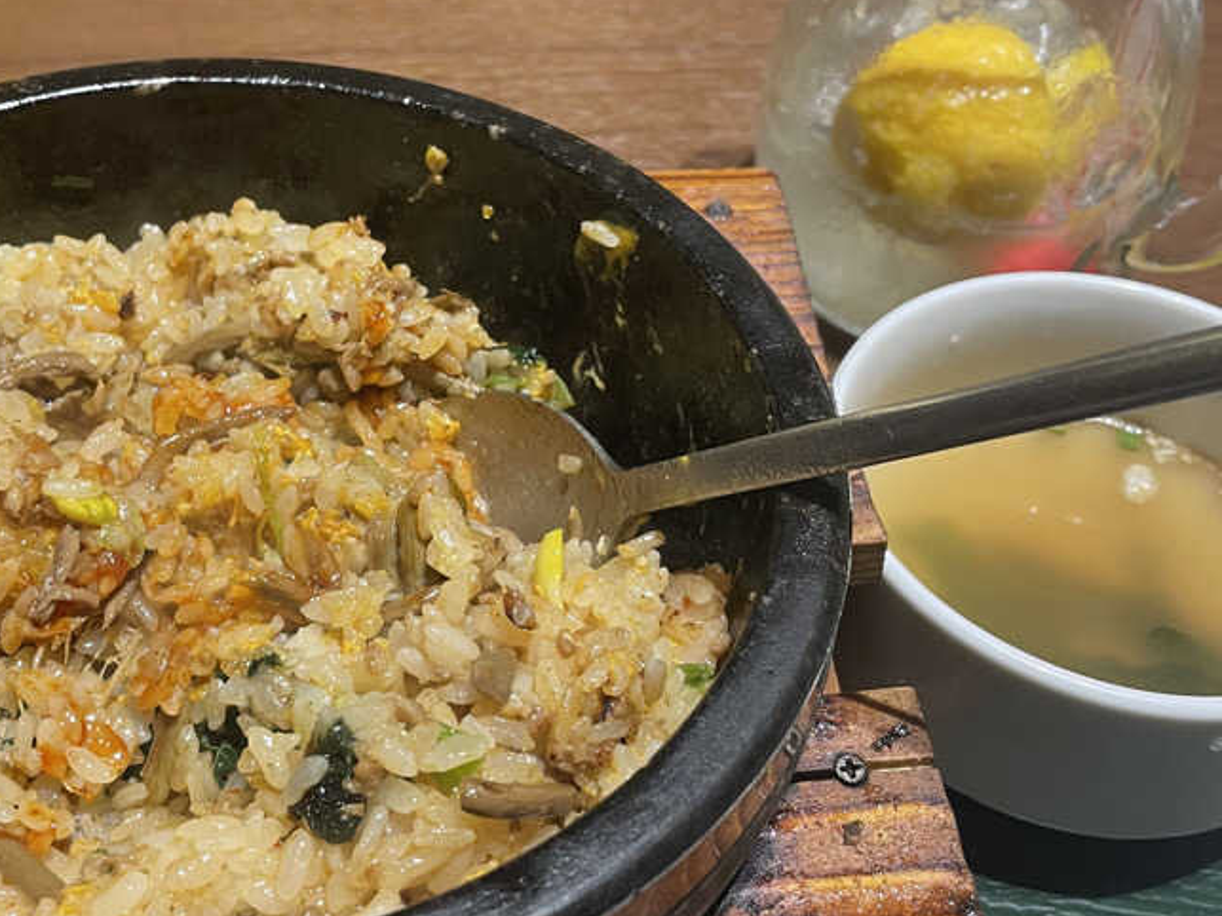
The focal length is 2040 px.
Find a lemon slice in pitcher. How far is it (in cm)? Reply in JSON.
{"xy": [972, 124], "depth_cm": 45.9}
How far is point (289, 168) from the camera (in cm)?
44.9
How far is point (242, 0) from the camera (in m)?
0.590
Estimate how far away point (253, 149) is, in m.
0.448
